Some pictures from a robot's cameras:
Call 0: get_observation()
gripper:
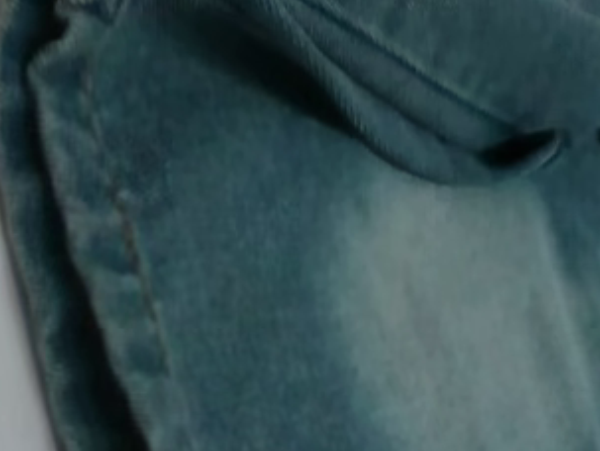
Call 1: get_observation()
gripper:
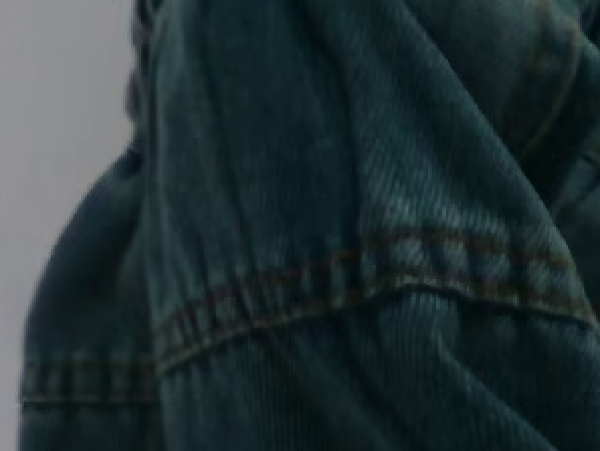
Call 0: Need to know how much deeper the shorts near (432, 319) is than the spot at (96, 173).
9.4 centimeters

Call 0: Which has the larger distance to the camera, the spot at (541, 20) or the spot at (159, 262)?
the spot at (541, 20)

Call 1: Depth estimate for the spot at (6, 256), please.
65.1 centimeters

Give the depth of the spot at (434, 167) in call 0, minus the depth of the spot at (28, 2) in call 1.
-40.3 centimeters

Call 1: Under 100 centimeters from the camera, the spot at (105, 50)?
yes

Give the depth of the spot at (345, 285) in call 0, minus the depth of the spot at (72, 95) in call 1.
-47.1 centimeters

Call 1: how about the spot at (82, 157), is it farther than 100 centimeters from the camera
no

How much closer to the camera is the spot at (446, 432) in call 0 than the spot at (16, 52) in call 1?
41.5 centimeters

